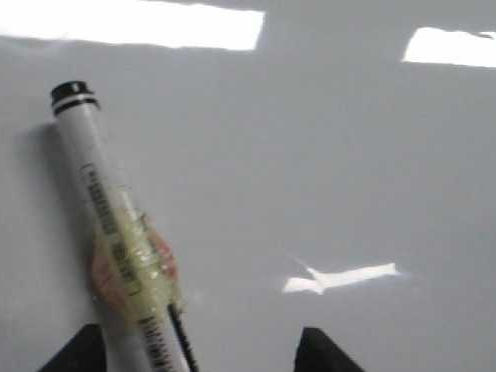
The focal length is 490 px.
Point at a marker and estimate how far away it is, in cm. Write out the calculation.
Pixel: (134, 270)
Edges: (99, 294), (175, 267)
Size in pixels = √((175 - 99)² + (294 - 267)²) = 81 px
Physical size ≈ 3.2 cm
Depth = focal length × physical size / size in pixels = 490 × 3.2 / 81 = 19.4 cm
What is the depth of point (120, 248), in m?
0.177
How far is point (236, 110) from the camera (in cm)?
22.7
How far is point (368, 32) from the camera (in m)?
0.269
